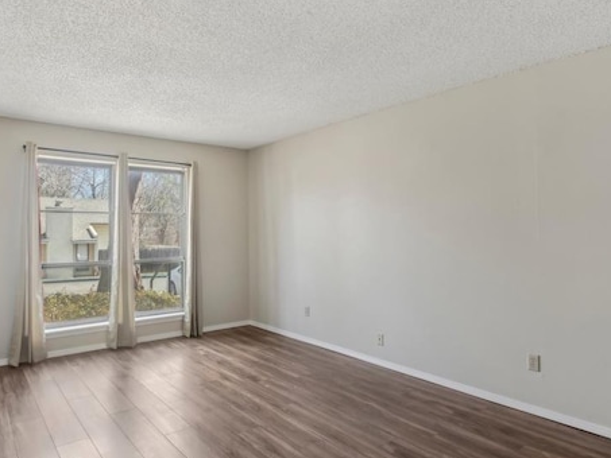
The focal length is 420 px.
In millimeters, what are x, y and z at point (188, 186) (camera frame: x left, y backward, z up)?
(1563, -5416, 561)

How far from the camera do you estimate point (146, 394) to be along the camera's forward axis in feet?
10.9

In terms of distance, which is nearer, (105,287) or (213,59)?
(213,59)

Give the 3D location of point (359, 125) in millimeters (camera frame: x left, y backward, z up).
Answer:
(-553, -4551, 1091)

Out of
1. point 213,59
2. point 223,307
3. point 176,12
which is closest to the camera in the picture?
point 176,12

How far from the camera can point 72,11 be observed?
2218 mm

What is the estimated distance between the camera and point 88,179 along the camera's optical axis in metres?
4.69

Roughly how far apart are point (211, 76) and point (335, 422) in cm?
273

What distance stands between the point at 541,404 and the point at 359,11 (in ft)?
9.76

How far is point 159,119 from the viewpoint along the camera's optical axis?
431cm

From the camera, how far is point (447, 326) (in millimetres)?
3771

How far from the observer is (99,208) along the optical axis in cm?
476

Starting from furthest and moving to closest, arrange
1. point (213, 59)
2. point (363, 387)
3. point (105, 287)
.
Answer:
point (105, 287)
point (363, 387)
point (213, 59)

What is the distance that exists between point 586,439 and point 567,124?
2.10 m

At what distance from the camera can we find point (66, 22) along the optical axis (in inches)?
91.5

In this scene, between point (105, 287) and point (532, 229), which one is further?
point (105, 287)

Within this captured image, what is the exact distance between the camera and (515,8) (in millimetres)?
2466

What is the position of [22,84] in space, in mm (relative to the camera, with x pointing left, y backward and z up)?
(2285, -3177, 1171)

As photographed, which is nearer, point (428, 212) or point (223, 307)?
point (428, 212)

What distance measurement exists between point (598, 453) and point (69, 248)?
4.94m

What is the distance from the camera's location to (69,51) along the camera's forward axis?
2676 millimetres

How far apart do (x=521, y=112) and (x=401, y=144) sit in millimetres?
1066

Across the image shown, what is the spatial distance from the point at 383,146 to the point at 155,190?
2.92m
